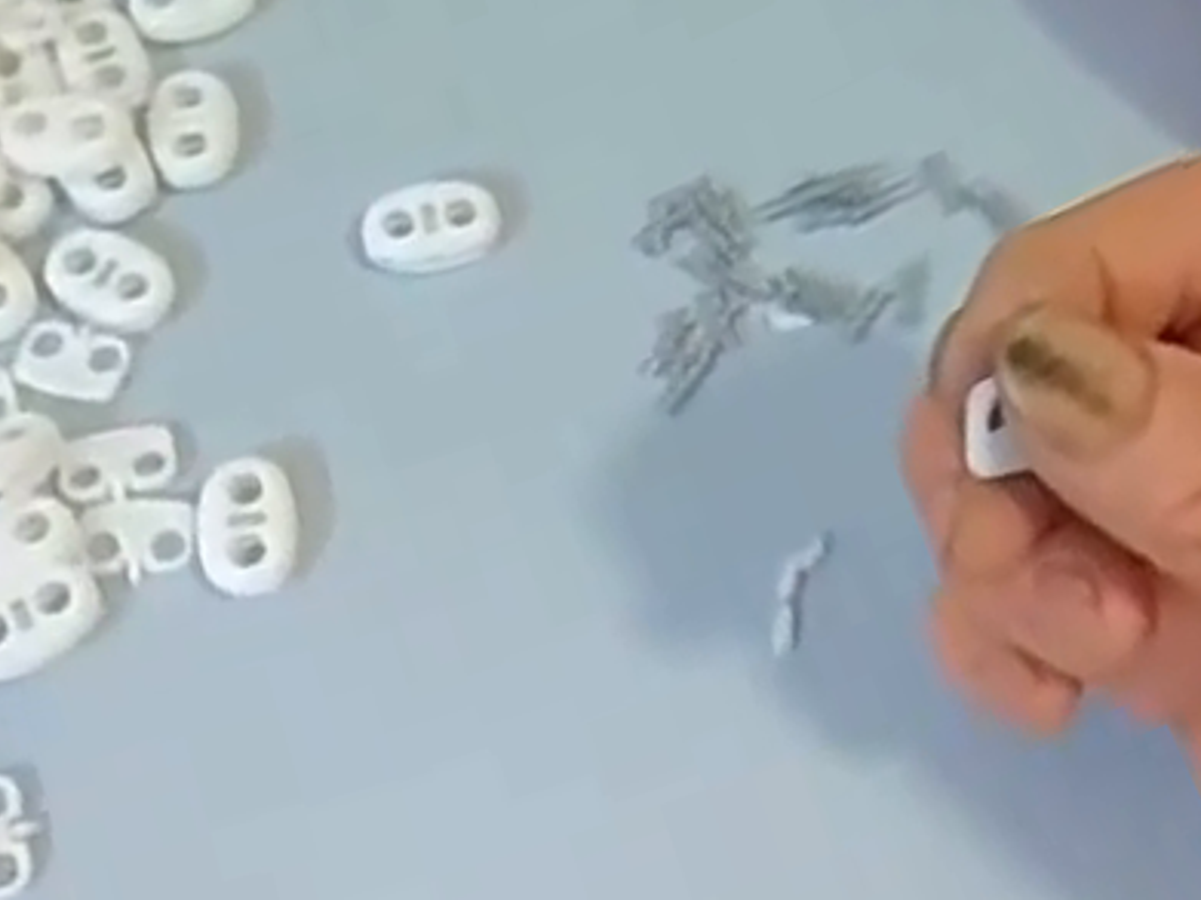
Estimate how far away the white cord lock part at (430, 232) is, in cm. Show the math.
Edges: (359, 240), (500, 211)
True size ≈ 2.3 cm
Size in pixels = √((500 - 359)² + (240 - 211)²) = 144 px
Focal length ≈ 1860 px
Depth = focal length · true size / size in pixels = 1860 · 2.3 / 144 = 29.7 cm
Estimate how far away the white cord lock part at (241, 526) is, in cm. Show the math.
Edges: (249, 456), (249, 596)
True size ≈ 2.1 cm
Size in pixels = 596 - 456 = 140 px
Depth = focal length · true size / size in pixels = 1860 · 2.1 / 140 = 27.9 cm
